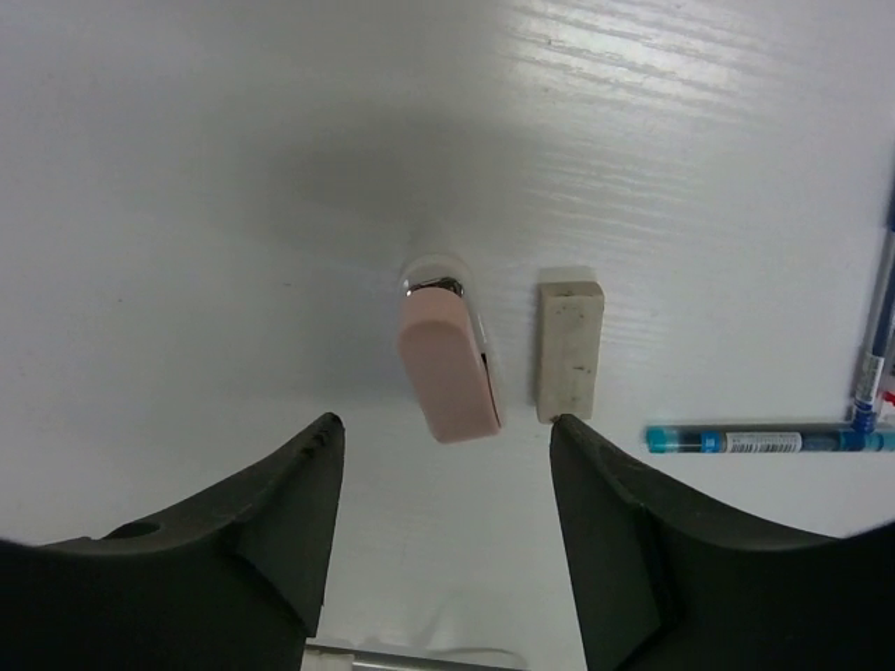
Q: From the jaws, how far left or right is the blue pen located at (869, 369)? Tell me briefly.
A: 6.2 inches to the right.
